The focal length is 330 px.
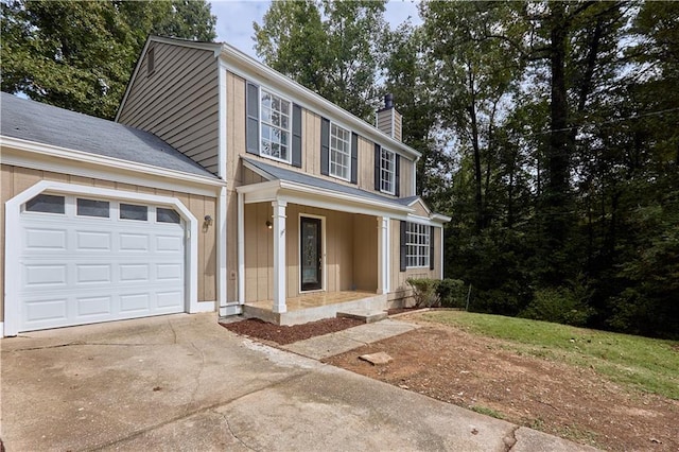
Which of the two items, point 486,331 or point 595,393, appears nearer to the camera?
point 595,393

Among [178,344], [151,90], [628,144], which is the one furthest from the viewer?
[628,144]

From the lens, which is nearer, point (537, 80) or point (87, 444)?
point (87, 444)

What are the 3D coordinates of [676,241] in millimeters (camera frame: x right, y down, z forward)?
(7577, 346, 7453)

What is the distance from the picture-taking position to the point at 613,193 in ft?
36.5

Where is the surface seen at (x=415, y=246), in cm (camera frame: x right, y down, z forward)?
(246, 67, 1077)

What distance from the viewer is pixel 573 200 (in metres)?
11.7

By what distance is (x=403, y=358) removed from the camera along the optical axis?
4.56 m

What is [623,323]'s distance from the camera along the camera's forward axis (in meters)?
8.74

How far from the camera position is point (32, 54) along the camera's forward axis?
11.7 meters

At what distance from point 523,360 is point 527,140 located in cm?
1183

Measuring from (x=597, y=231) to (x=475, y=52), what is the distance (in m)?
8.46

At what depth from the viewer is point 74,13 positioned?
482 inches

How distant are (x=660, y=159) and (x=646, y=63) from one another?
127 inches

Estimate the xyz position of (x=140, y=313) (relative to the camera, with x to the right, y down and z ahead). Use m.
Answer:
(-3.33, 1.47, 5.55)

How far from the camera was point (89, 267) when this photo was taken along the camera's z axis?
5.00 meters

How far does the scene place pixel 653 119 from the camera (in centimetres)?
1035

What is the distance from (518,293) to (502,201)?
4.44 m

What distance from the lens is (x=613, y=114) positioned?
11430mm

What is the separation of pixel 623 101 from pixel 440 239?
7.81 m

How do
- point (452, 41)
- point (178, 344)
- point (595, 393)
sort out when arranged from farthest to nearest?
point (452, 41) → point (178, 344) → point (595, 393)

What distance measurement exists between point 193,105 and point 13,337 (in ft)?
16.6
